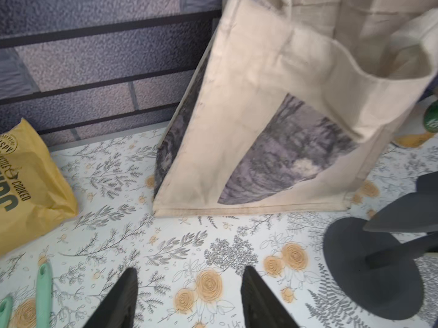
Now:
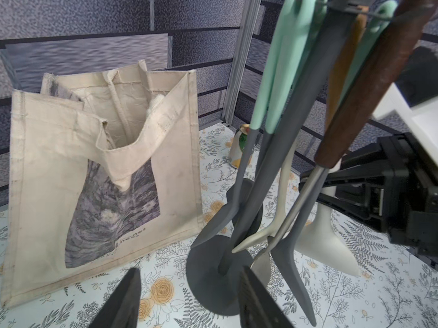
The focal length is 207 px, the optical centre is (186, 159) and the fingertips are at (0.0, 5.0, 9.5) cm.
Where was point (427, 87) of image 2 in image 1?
out of view
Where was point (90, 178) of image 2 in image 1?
[281, 117]
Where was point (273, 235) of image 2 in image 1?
out of view
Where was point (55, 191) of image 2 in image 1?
[226, 124]
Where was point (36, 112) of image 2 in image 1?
[245, 24]
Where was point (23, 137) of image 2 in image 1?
[222, 55]
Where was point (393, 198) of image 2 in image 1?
out of view
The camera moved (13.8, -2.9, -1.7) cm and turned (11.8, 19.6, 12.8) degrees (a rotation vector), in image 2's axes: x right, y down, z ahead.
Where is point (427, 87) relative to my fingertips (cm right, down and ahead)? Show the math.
Same point in image 1: out of view, so can't triangulate
Depth by eye ≈ 14.9 cm
Right of the camera ≈ 17.4 cm
Down from the camera ≈ -4.9 cm
From the fingertips = (right, down, depth) − fingertips = (17.4, -4.9, 14.9) − (0.0, 5.0, 9.5) = (17.4, -9.9, 5.4) cm
Between the fingers? no
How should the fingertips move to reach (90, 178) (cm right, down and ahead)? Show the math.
Same point in image 1: (281, 117)
Lens distortion: small
Corrected for the turn = (281, 117) rotated by (-11.8, -19.6, -12.8) degrees = (198, 152)
Parallax in x = 198 − 90 = 108 px
Pixels from centre = 198 − 186 = 12 px
Depth = (focal length × move right − pixels from centre × move ahead) / parallax = (207 × 13.8 − 12 × (-1.7)) / 108 = (2856.6 − (-20.4)) / 108 = 2877 / 108 = 26.6 cm
Right of the camera ≈ -12.3 cm
Down from the camera ≈ 2.3 cm
From the fingertips = (right, down, depth) − fingertips = (-12.3, 2.3, 26.6) − (0.0, 5.0, 9.5) = (-12.3, -2.7, 17.1) cm
Between the fingers? no
